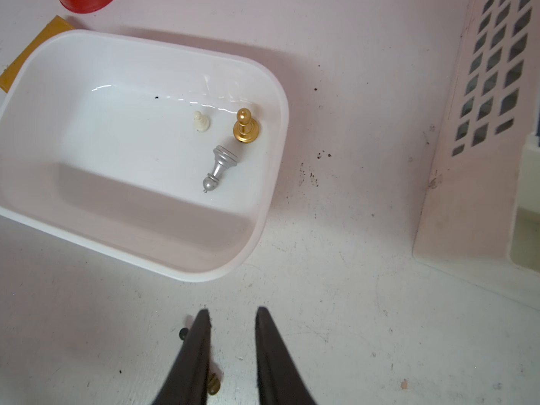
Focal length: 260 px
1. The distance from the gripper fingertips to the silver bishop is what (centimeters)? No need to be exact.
about 17 centimeters
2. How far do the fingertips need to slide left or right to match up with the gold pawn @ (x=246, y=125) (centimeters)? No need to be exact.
right: 1 centimeter
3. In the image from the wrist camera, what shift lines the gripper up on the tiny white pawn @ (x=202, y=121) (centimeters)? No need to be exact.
left: 4 centimeters, up: 2 centimeters
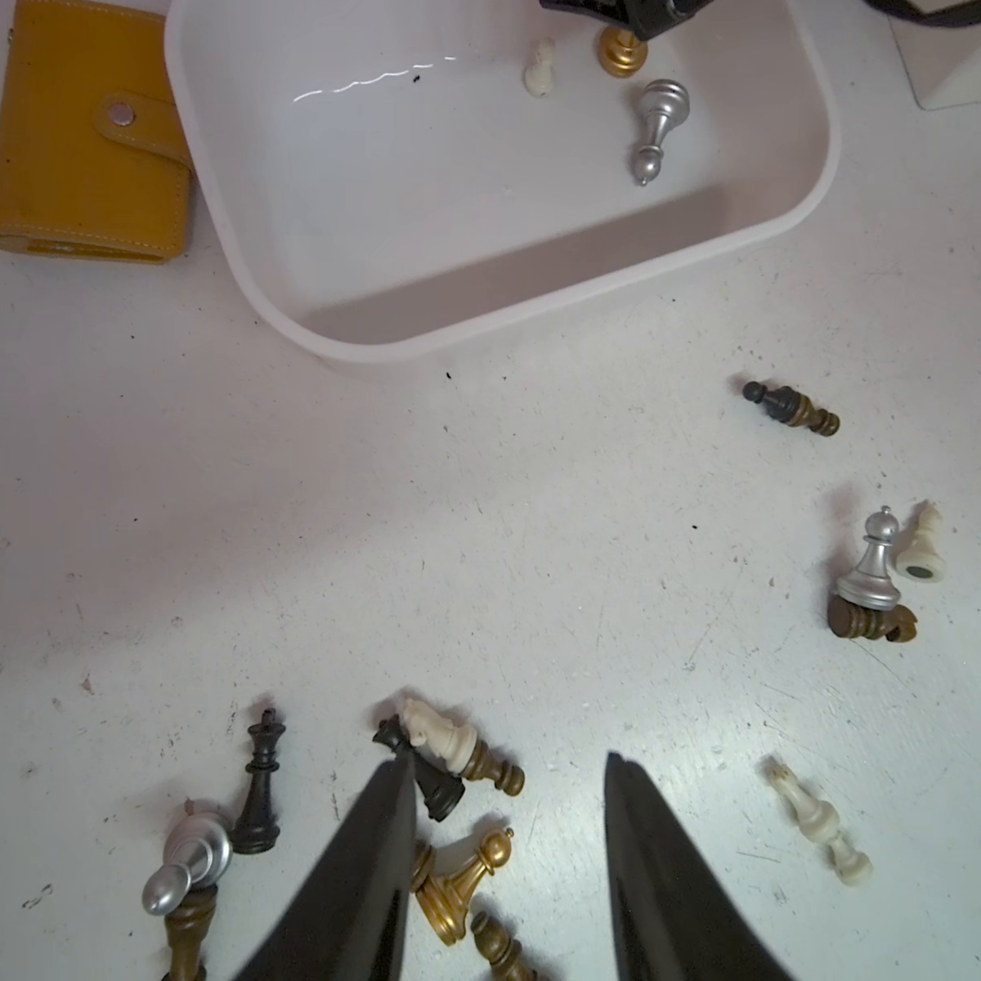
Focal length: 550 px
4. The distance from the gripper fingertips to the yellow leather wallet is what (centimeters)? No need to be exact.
about 30 centimeters
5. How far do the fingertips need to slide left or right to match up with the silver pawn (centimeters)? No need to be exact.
right: 8 centimeters
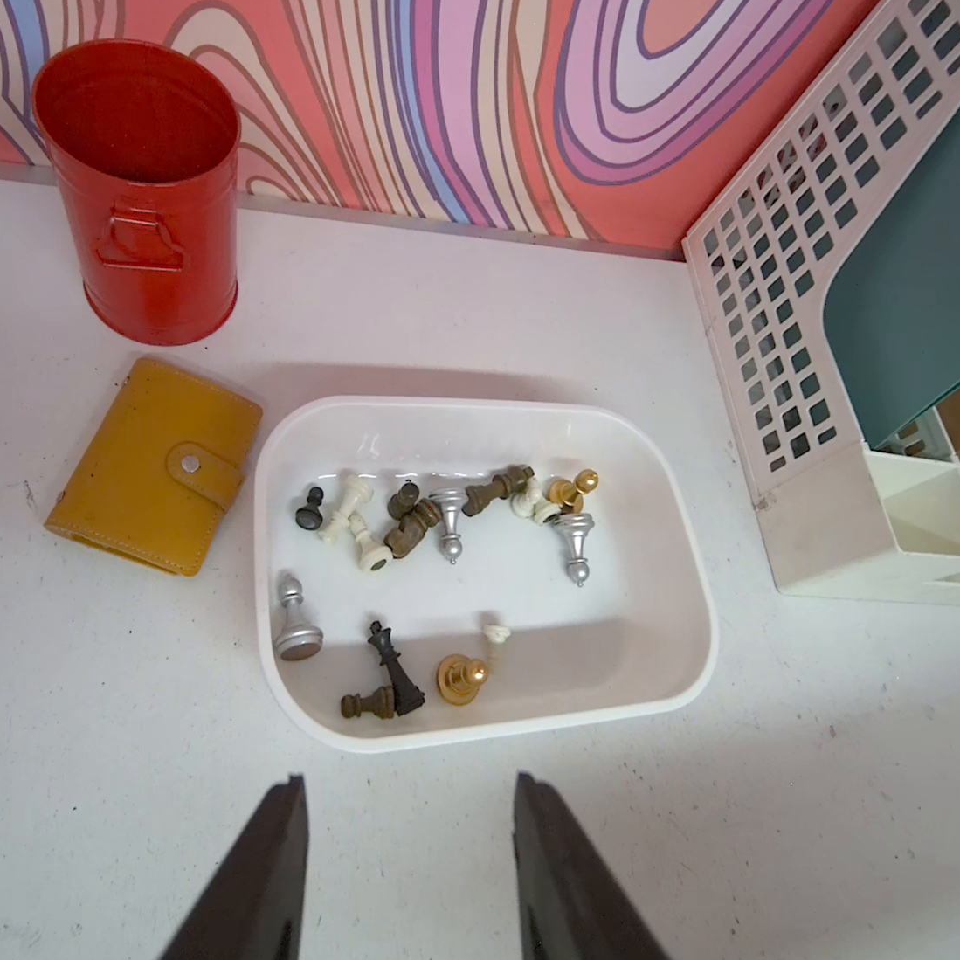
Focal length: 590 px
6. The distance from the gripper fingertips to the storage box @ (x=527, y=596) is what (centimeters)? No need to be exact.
about 28 centimeters
